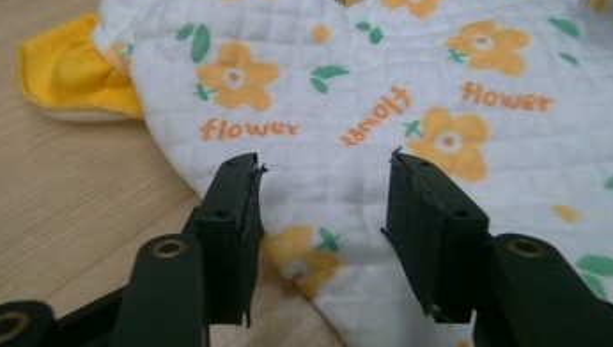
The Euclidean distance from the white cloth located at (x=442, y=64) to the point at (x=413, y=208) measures 8.2 centimetres.
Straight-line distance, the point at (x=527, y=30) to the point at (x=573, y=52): 1.8 centimetres.
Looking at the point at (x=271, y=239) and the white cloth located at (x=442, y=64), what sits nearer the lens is the point at (x=271, y=239).
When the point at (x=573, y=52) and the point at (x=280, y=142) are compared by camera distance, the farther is the point at (x=573, y=52).
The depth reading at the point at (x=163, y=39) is 13.6 centimetres.
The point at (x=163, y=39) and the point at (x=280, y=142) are 6.0 centimetres apart.
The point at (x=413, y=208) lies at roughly 7.9 centimetres from the camera.
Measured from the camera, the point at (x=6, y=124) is 14.1 centimetres away.
